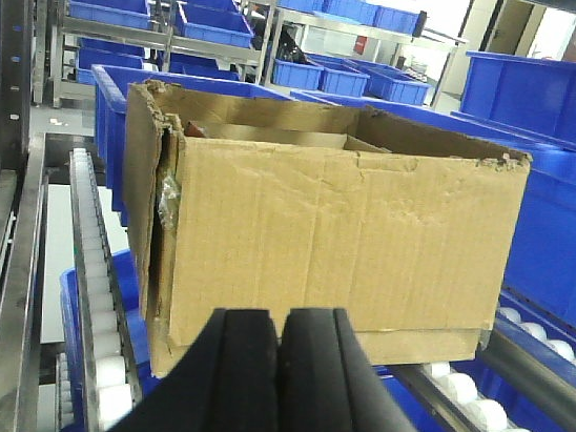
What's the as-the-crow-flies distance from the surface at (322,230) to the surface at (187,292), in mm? 108 mm
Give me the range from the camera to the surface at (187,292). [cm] It's roughly 36.7 cm from the lens.
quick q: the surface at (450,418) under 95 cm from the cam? Yes.
